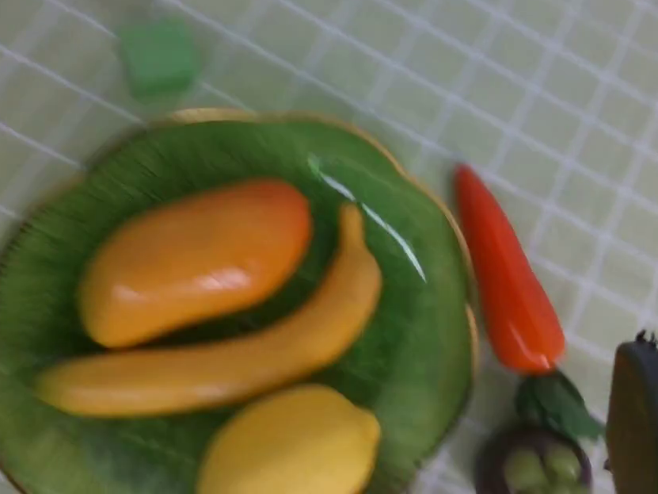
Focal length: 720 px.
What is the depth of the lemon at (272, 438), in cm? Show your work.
Real size: about 7.5 cm
Opposite edges: (213, 438), (378, 438)
Apparent size = 378 - 213 = 165 px
Distance from the camera = focal length * real size / apparent size = 720 * 7.5 / 165 = 32.7 cm
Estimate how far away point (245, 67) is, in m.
0.419
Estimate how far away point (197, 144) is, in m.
0.380
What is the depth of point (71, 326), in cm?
34.8
